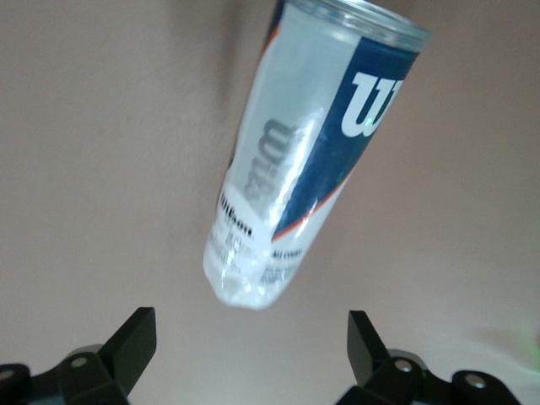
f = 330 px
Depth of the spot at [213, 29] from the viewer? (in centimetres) 19.1
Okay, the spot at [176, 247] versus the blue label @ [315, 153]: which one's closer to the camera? blue label @ [315, 153]
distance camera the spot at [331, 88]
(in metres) 0.145
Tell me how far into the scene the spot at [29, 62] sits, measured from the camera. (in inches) 7.8
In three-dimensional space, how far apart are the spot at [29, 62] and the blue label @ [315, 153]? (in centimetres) 18.3
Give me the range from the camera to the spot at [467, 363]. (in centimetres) 49.2
